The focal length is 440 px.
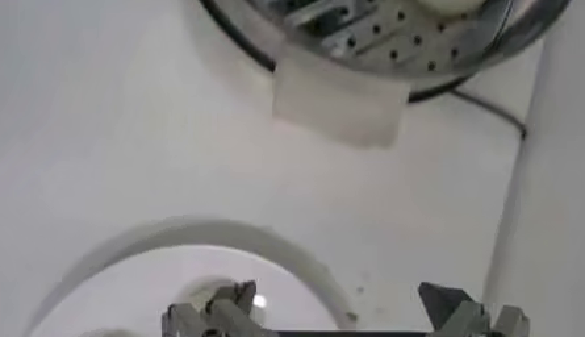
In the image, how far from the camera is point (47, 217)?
1.321ft

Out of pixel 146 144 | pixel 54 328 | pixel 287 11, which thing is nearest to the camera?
pixel 287 11

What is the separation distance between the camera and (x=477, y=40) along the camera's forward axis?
345mm

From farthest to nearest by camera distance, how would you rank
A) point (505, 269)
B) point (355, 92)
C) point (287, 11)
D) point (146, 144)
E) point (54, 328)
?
point (505, 269), point (146, 144), point (54, 328), point (287, 11), point (355, 92)

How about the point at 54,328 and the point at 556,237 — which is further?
the point at 556,237

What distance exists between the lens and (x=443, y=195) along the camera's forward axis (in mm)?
489

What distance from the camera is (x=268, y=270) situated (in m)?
0.416

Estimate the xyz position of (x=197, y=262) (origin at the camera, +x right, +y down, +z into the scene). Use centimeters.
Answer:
(-8.7, 8.8, 40.8)

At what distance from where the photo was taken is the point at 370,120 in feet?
0.899

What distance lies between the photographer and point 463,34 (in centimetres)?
34.5

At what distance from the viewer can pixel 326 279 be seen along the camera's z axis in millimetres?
452

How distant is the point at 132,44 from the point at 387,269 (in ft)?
1.135

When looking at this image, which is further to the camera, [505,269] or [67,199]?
[505,269]

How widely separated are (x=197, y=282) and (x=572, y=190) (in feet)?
1.301

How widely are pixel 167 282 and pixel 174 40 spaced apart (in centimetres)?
23.5

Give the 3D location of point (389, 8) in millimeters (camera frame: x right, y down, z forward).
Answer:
(75, -122, 335)

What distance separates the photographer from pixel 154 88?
1.428 feet

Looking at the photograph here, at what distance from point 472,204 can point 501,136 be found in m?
0.093

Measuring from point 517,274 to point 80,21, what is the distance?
51.9 cm

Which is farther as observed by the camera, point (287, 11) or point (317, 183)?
point (317, 183)

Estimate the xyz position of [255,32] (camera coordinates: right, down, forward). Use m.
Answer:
(-0.022, -0.084, 0.278)

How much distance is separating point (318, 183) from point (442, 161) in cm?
15.0

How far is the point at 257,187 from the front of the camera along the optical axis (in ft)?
1.467
